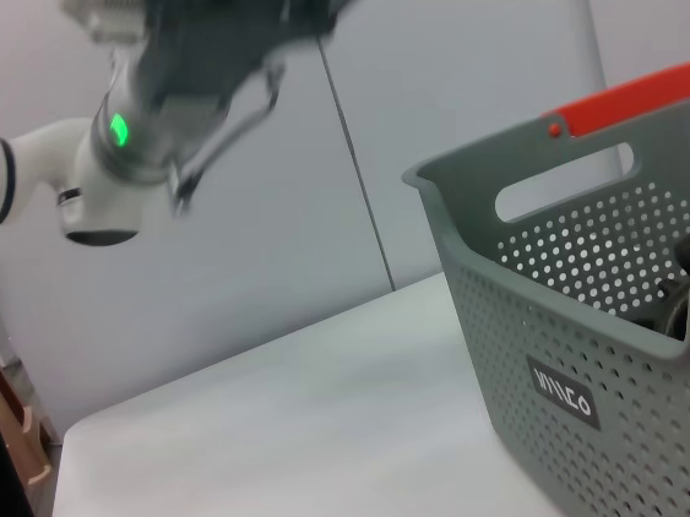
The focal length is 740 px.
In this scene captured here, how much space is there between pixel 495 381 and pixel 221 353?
44.2 centimetres

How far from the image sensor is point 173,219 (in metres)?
0.788

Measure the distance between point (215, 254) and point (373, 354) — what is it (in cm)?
21.6

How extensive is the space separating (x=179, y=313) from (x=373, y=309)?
21.2cm

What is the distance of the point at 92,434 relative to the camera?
29.33 inches

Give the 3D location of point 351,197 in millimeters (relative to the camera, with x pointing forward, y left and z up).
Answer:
(832, -7, 68)

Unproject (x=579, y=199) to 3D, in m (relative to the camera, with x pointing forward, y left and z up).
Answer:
(0.536, -0.169, 0.043)

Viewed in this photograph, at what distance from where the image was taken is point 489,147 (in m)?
0.506

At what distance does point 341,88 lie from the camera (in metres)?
0.804

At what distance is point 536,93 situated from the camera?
860 millimetres

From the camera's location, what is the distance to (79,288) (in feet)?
2.556

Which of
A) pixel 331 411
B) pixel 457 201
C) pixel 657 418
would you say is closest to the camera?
pixel 657 418

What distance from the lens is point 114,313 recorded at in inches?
31.23

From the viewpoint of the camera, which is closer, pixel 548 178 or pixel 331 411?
pixel 331 411

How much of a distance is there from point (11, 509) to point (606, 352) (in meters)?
0.720

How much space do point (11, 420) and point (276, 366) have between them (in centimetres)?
217.8

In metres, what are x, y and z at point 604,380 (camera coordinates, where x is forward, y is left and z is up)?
(0.314, -0.109, -0.051)

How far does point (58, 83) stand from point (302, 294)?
333mm

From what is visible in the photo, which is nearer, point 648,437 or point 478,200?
point 648,437

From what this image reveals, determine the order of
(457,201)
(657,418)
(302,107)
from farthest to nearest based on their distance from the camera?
(302,107), (457,201), (657,418)

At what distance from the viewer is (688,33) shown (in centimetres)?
73.7

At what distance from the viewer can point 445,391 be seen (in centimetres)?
60.6

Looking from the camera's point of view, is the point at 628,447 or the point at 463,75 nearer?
the point at 628,447
